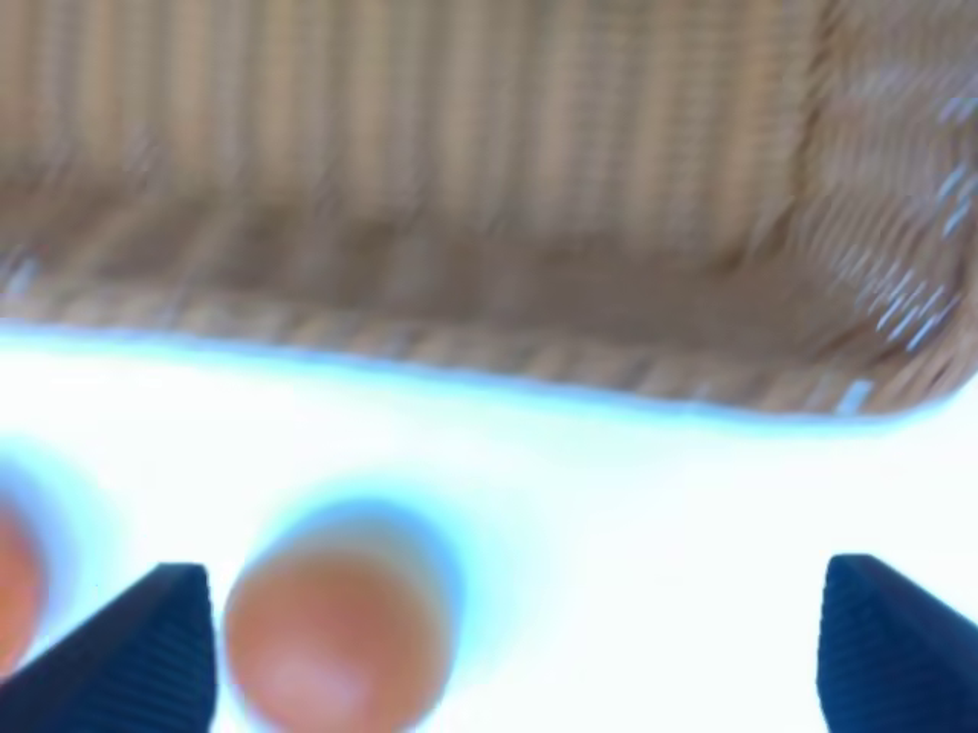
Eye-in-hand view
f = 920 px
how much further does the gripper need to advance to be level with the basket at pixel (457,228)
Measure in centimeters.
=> 16.5 cm
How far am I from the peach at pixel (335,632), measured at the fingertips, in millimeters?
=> 146 mm
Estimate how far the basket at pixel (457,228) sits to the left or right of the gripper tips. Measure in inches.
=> 0.5 in left
